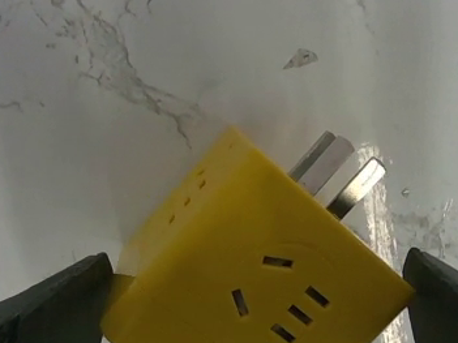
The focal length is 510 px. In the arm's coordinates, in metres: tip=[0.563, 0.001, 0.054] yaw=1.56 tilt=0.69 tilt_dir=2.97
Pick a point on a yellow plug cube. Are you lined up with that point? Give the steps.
Yellow plug cube: pixel (256, 296)
Where the gripper would land if it went straight down: (256, 263)
Offset right in the image ≈ -0.003 m
Offset up in the image ≈ 0.000 m
Image right, in the arm's axes = (cos(yaw), sin(yaw)) = (cos(1.56), sin(1.56)) = (0.011, 1.000)
Image up, in the arm's axes = (-sin(yaw), cos(yaw)) = (-1.000, 0.011)
Move = offset right × image right + offset up × image up = -0.003 × (0.011, 1.000) + 0.000 × (-1.000, 0.011) = (0.000, -0.003) m
Goal = tip + move = (0.563, 0.001) + (0.000, -0.003) = (0.563, -0.002) m
Length of the move = √(0.000² + (-0.003)²) = 0.003 m
Lined up (within 0.02 m)? 0.003 < 0.02, so yes
